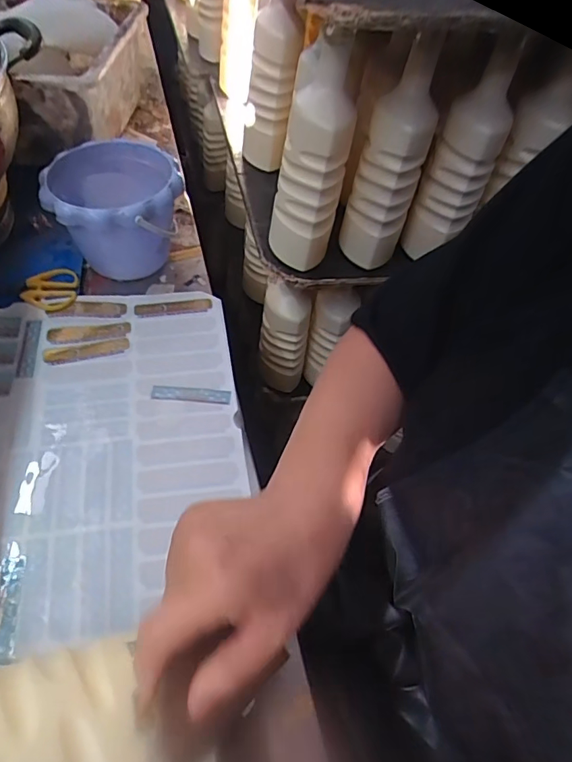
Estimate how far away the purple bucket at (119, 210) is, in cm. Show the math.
Opposite edges: (38, 191), (184, 191)
Actual size ≈ 18.3 cm
Size in the image = 184 − 38 = 146 px
Focal length ≈ 470 px
Depth = focal length × actual size / size in the image = 470 × 18.3 / 146 = 58.9 cm
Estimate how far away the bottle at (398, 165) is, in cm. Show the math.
Opposite edges: (430, 29), (362, 268)
Actual size ≈ 29.2 cm
Size in the image = √((430 − 362)² + (268 − 29)²) = 248 px
Depth = focal length × actual size / size in the image = 470 × 29.2 / 248 = 55.3 cm
